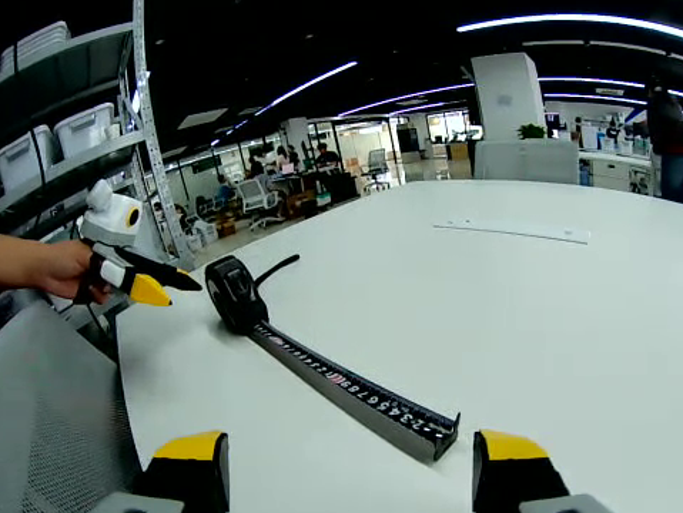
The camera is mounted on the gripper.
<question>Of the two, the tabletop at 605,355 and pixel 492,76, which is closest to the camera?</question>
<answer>the tabletop at 605,355</answer>
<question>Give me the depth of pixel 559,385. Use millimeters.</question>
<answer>approximately 160 mm</answer>
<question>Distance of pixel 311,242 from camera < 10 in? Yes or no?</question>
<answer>no</answer>
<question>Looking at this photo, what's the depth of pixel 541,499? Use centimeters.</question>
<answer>approximately 6.2 cm</answer>
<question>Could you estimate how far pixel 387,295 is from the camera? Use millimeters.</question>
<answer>approximately 350 mm</answer>
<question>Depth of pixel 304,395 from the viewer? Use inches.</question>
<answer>approximately 8.7 in</answer>
